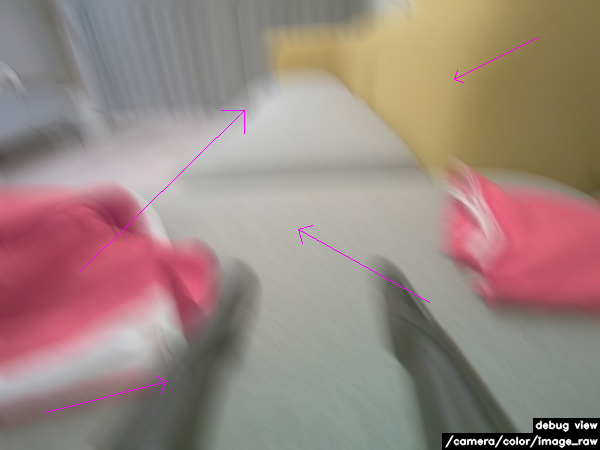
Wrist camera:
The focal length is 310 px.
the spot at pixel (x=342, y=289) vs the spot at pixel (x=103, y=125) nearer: spot at pixel (x=342, y=289)
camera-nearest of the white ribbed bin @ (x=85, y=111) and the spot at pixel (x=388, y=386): spot at pixel (x=388, y=386)
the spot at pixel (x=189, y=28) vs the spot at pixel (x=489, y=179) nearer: spot at pixel (x=489, y=179)
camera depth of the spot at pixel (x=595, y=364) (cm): 17.1
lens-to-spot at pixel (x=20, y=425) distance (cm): 16.7
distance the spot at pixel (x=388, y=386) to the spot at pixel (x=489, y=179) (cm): 41.9
